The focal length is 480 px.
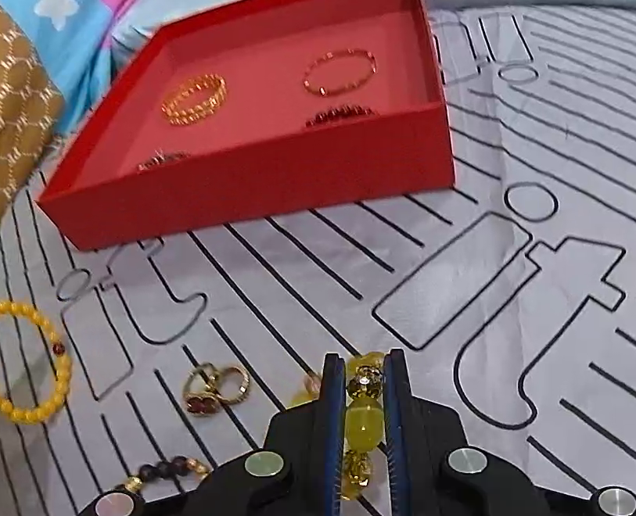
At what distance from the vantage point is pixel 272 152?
0.223m

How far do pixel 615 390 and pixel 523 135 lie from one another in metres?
0.151

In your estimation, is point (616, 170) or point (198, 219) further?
point (198, 219)

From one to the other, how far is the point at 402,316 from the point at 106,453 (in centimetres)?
15.0

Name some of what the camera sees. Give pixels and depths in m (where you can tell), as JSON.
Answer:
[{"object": "plain yellow bead bracelet", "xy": [23, 363]}, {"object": "red tray", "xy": [285, 187], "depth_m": 0.240}]

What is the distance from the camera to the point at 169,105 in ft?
1.257

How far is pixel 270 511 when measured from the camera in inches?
2.88

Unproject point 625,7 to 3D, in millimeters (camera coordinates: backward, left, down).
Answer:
(-305, -252, -211)

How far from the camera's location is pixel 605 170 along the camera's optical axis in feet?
0.691

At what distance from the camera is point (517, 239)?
0.202 meters

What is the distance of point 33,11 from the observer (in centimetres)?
40.0

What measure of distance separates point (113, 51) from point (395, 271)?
47.8 centimetres

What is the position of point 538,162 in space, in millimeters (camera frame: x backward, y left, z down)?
(-227, -112, -49)

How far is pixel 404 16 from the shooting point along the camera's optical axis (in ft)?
1.229

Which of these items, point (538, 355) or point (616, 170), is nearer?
point (538, 355)

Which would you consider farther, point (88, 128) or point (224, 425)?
point (88, 128)

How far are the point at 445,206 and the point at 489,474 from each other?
171 mm

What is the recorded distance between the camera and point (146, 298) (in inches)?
9.82
